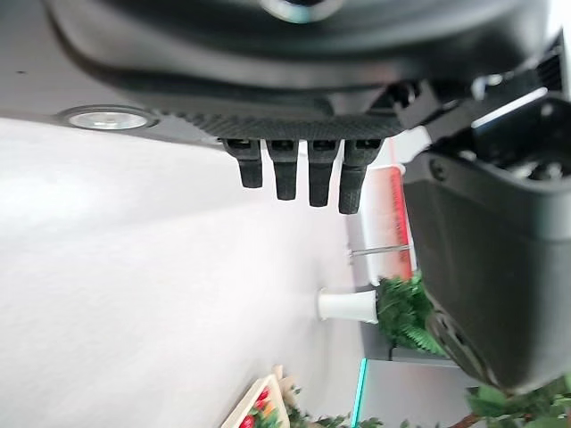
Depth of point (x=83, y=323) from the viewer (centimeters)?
60.3 centimeters from the camera.
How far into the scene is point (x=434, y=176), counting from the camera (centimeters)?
Roughly 6.8 centimeters from the viewpoint.
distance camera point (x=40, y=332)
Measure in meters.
Approximately 0.528 meters.
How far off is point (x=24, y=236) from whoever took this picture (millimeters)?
About 518 millimeters.
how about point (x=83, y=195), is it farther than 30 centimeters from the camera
Yes
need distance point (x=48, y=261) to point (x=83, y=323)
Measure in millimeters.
Around 158 millimeters.
